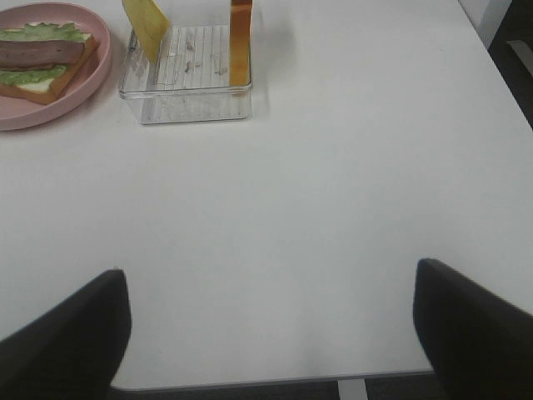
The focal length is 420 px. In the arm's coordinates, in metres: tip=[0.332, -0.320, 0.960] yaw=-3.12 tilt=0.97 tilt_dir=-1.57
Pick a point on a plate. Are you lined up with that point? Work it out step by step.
Plate: at (19, 112)
Where the gripper would land, going straight down: below the image
Error right in the image ≈ -0.251 m
Error up in the image ≈ 0.281 m
Image right, in the arm's axes = (cos(yaw), sin(yaw)) = (cos(-3.12), sin(-3.12)) = (-1.000, -0.022)
Image up, in the arm's axes = (-sin(yaw), cos(yaw)) = (0.022, -1.000)
Move = error right * image right + error up * image up = -0.251 * (-1.000, -0.022) + 0.281 * (0.022, -1.000) = (0.257, -0.275) m
Target = tip + move = (0.332, -0.320) + (0.257, -0.275) = (0.589, -0.595) m
Distance to move = sqrt(0.257^2 + (-0.275)^2) = 0.376 m
Lined up (within 0.02 m)? 0.376 >= 0.02, so no
